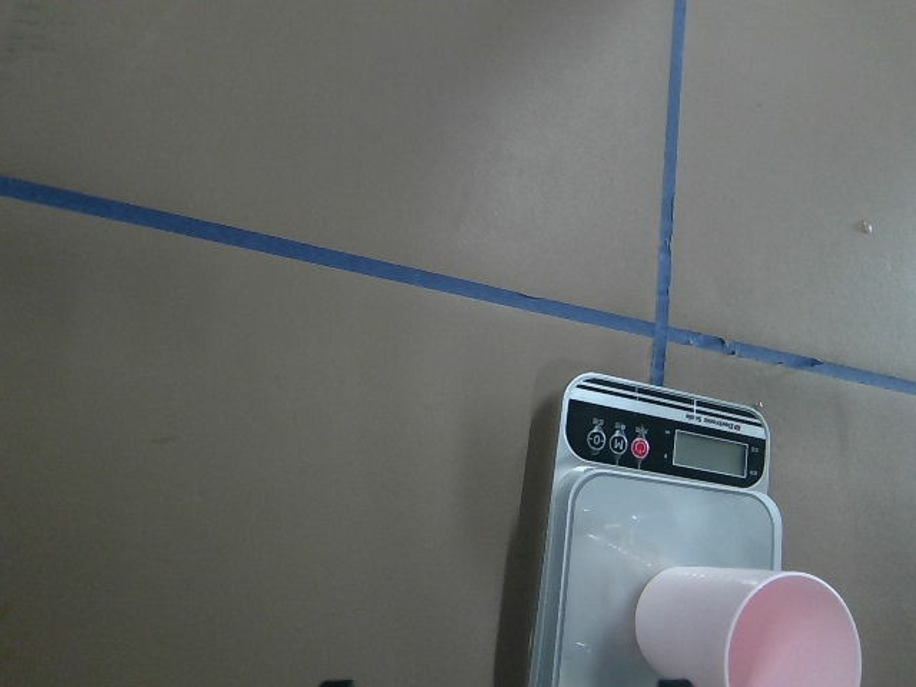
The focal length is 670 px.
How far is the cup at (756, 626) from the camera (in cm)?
30.9
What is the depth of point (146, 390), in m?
0.33
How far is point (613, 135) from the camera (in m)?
0.44
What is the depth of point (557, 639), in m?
0.35
